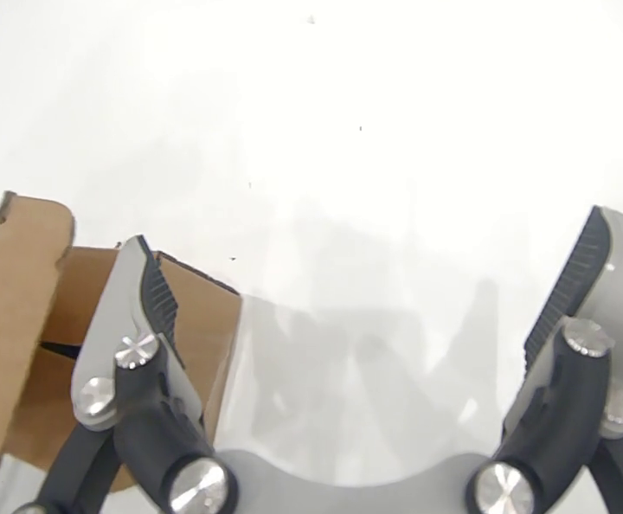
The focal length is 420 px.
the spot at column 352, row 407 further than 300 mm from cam nope
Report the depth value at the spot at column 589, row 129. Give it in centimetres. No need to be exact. about 22 cm
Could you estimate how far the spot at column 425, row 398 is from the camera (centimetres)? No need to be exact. about 20 cm
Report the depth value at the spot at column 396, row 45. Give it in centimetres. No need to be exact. about 27 cm
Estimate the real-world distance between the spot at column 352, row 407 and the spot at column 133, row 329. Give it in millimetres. about 141 mm
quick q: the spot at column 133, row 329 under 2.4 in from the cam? nope
